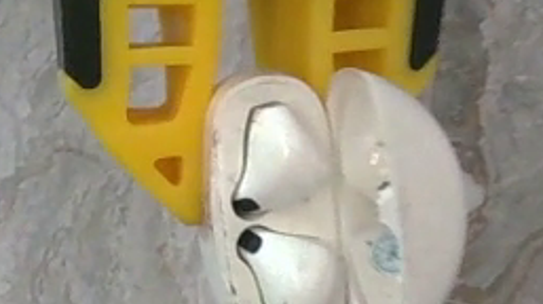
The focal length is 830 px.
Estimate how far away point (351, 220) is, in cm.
13.7
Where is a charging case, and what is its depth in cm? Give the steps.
Location: (336, 203)
Edges: (208, 213), (465, 213)
Apparent size = 465 - 208 = 257 px
Physical size ≈ 4.2 cm
Distance = focal length · physical size / apparent size = 830 · 4.2 / 257 = 13.6 cm
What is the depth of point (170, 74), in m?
0.140
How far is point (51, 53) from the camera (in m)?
0.310
